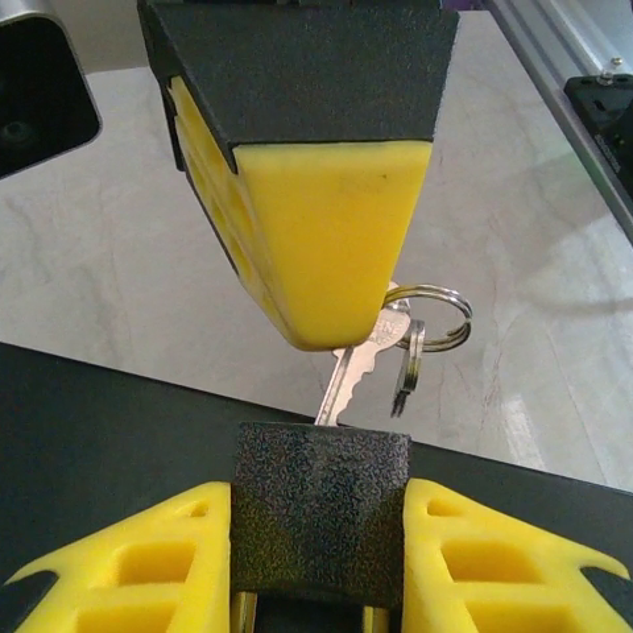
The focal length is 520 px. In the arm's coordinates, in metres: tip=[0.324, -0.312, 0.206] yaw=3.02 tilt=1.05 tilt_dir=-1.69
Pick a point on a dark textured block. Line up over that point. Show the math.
Dark textured block: pixel (318, 491)
Where the gripper would land: (317, 514)
Offset right in the image ≈ 0.000 m
Offset up in the image ≈ 0.001 m
Image right, in the arm's axes = (cos(yaw), sin(yaw)) = (cos(3.02), sin(3.02)) = (-0.993, 0.121)
Image up, in the arm's axes = (-sin(yaw), cos(yaw)) = (-0.121, -0.993)
Move = offset right × image right + offset up × image up = 0.000 × (-0.993, 0.121) + 0.001 × (-0.121, -0.993) = (0.000, -0.001) m
New position = tip + move = (0.324, -0.312) + (0.000, -0.001) = (0.324, -0.313) m
Distance to move = √(0.000² + (-0.001)²) = 0.001 m
Lined up to begin with (within 0.02 m)? 0.001 < 0.02, so yes
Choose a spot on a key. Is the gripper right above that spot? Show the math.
Key: pixel (356, 361)
Where the gripper would land: (317, 514)
Offset right in the image ≈ 0.009 m
Offset up in the image ≈ 0.028 m
Image right, in the arm's axes = (cos(yaw), sin(yaw)) = (cos(3.02), sin(3.02)) = (-0.993, 0.121)
Image up, in the arm's axes = (-sin(yaw), cos(yaw)) = (-0.121, -0.993)
Move = offset right × image right + offset up × image up = 0.009 × (-0.993, 0.121) + 0.028 × (-0.121, -0.993) = (-0.012, -0.027) m
New position = tip + move = (0.324, -0.312) + (-0.012, -0.027) = (0.312, -0.339) m
Distance to move = √((-0.012)² + (-0.027)²) = 0.030 m
Lined up (within 0.02 m)? 0.030 ≥ 0.02, so no
